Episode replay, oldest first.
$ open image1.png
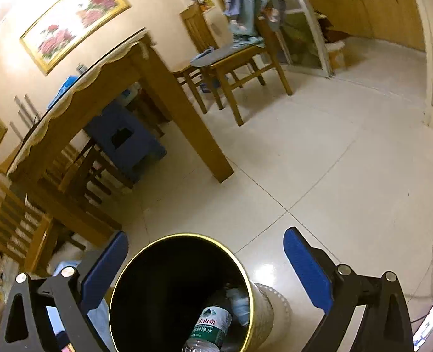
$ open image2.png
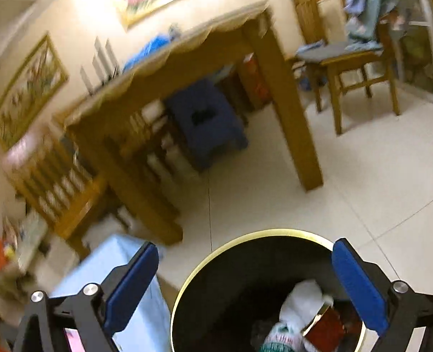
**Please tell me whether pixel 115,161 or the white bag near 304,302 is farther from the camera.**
Pixel 115,161

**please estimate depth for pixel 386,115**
97.2 cm

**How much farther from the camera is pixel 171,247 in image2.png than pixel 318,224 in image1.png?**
45.2 cm

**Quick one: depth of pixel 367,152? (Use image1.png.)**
64.1 cm

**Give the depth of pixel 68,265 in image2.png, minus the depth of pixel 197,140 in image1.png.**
46.3 cm

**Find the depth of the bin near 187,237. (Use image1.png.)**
26.4 cm

